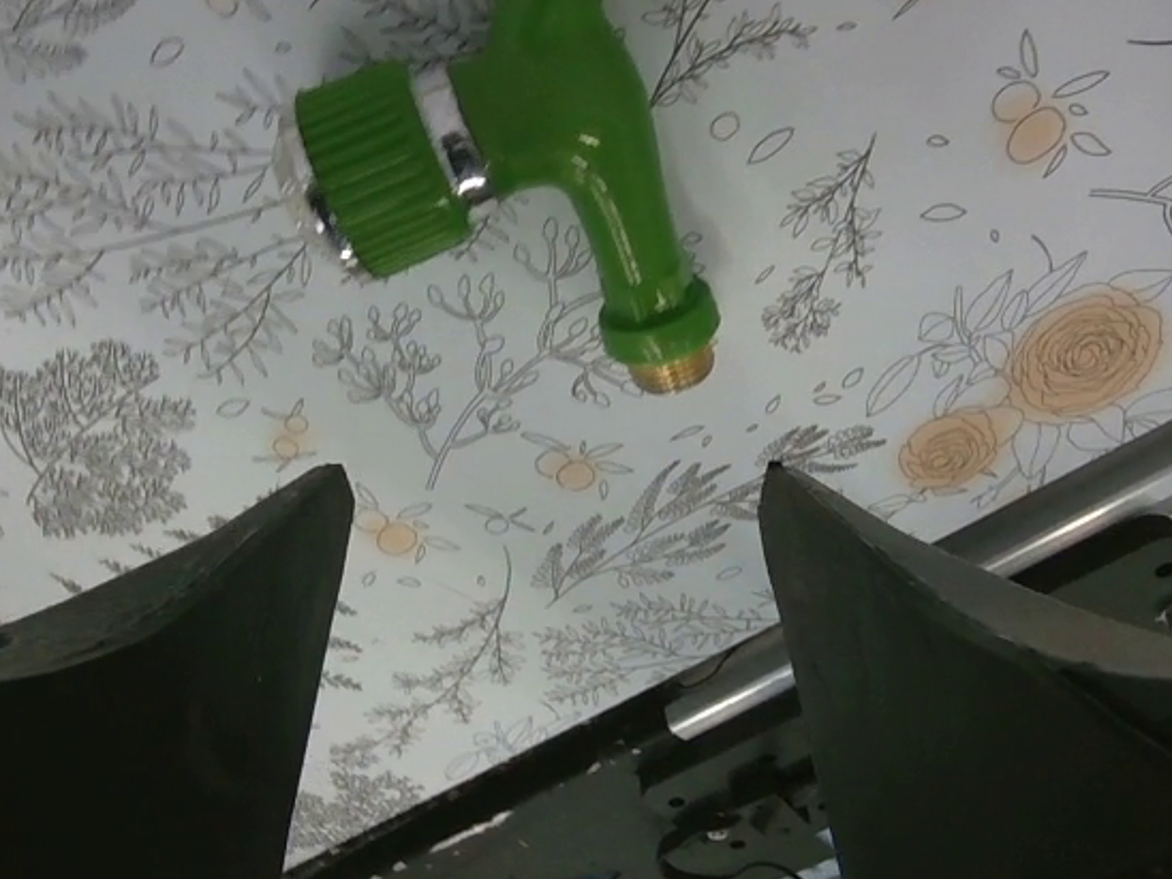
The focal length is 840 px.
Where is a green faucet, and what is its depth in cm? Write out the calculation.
Location: (401, 152)
Edges: (294, 183), (653, 128)
Span in pixels = √((653 - 294)² + (183 - 128)²) = 363 px
Actual span ≈ 6.8 cm
Distance from the camera = focal length · actual span / span in pixels = 840 · 6.8 / 363 = 15.7 cm
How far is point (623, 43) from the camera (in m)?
0.171
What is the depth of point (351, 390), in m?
0.218
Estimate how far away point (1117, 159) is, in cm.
18.6
